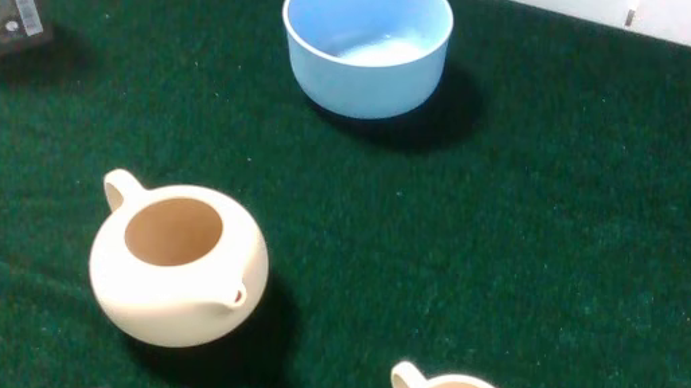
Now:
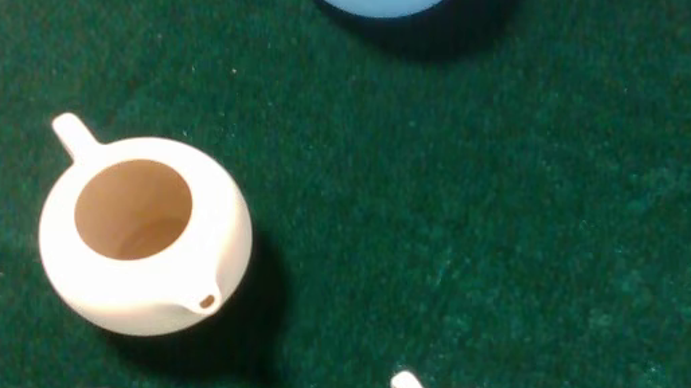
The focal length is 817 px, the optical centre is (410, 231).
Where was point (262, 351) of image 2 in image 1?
[276, 366]
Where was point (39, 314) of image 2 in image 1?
[79, 342]
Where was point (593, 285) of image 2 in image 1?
[559, 310]
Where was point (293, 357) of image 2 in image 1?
[303, 370]
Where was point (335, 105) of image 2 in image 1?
[333, 182]
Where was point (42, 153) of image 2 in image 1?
[84, 222]
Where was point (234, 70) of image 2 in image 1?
[249, 159]
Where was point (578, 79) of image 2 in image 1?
[533, 161]
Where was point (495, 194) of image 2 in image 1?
[471, 243]
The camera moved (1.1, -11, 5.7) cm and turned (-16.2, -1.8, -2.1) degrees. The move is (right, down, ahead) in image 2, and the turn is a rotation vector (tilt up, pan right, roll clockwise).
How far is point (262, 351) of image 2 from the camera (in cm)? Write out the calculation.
Match in image 1: (276, 366)
Lens distortion: small
Without the rotation = (276, 366) rotated by (16.2, 1.8, 2.1) degrees = (302, 129)
Disparity in y = 129 - 351 = -222 px
Pixels from centre = 129 - 231 = -102 px
Depth = (focal length * move down - pixels from centre * move ahead) / disparity = (817 * (-11) - (-102) * 5.7) / (-222) = (-8987 - (-581.4)) / (-222) = -8405.6 / (-222) = 37.9 cm
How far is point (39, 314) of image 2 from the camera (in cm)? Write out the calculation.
Match in image 1: (79, 342)
Lens distortion: small
Without the rotation = (79, 342) rotated by (16.2, 1.8, 2.1) degrees = (108, 98)
Disparity in y = 98 - 314 = -216 px
Pixels from centre = 98 - 231 = -133 px
Depth = (focal length * move down - pixels from centre * move ahead) / disparity = (817 * (-11) - (-133) * 5.7) / (-216) = (-8987 - (-758.1)) / (-216) = -8228.9 / (-216) = 38.1 cm
